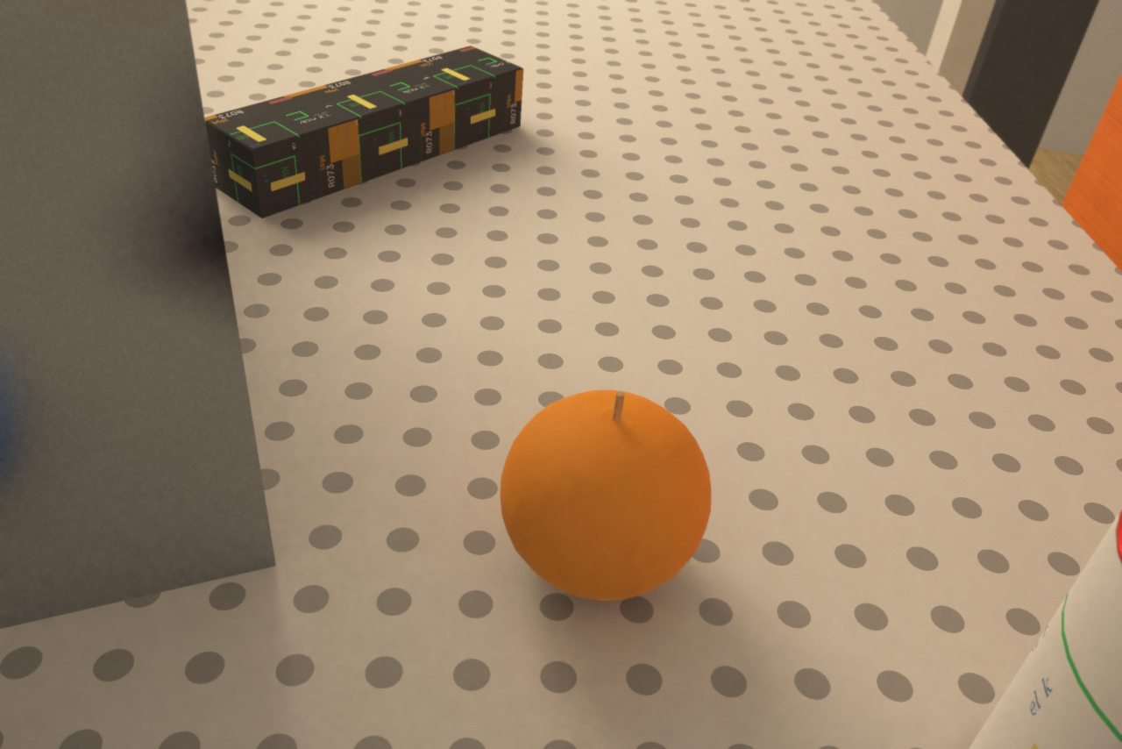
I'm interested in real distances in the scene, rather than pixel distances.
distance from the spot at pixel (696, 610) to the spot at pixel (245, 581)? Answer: 14.5 cm
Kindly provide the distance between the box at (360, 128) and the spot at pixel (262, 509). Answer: 27.0 cm
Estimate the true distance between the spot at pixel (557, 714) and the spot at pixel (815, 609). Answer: 9.5 cm
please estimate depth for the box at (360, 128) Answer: 49.9 cm
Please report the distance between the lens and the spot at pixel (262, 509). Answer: 29.1 cm
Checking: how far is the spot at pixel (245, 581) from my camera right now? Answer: 30.2 cm
